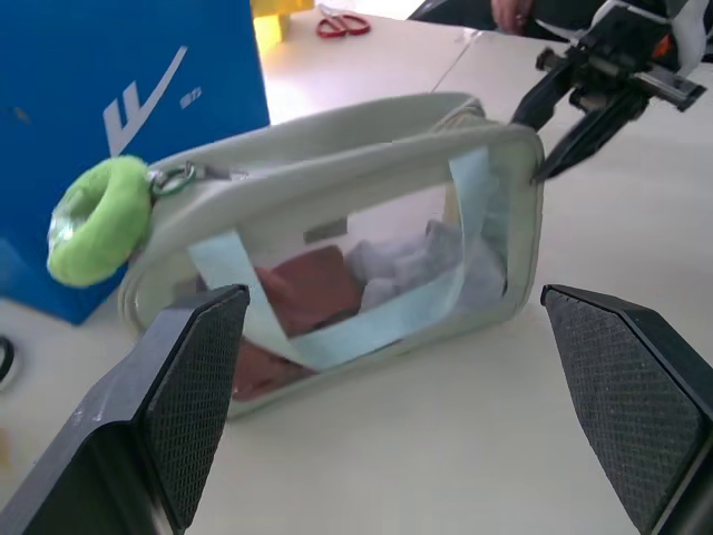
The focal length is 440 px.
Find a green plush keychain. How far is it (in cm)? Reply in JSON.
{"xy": [103, 214], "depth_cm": 18.6}
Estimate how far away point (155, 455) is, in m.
0.060
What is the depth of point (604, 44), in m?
0.261
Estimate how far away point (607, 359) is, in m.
0.078
